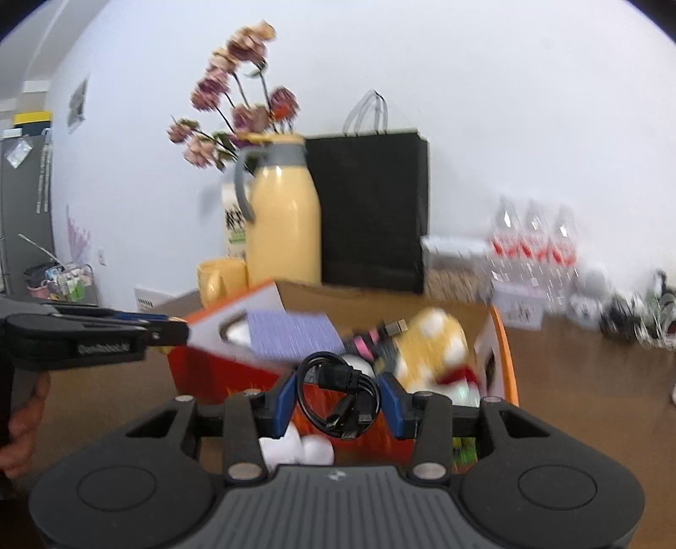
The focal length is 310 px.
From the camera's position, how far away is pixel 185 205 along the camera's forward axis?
93.2 cm

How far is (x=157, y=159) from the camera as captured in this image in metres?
0.939

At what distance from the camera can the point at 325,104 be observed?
0.641m

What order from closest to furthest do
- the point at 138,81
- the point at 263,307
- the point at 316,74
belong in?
1. the point at 263,307
2. the point at 316,74
3. the point at 138,81

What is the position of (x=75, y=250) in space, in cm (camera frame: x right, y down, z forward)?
(-171.7, -36.1, 150.1)

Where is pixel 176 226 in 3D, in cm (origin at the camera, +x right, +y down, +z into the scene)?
(-56.5, -27.7, 97.9)

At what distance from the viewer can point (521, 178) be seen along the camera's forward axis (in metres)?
0.519

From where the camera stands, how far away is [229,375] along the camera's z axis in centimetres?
25.9

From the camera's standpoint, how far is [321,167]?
1.962 feet

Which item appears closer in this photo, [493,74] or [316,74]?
[493,74]

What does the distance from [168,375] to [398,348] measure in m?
0.273

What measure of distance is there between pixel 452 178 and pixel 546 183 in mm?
203

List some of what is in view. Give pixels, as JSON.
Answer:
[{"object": "coiled black cable", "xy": [338, 395]}]

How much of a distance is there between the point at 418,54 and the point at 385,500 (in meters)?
0.767

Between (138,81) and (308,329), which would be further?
(138,81)

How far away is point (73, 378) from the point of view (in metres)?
0.304

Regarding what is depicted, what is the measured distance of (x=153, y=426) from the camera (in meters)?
0.072

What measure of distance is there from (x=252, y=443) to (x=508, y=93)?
2.354 ft
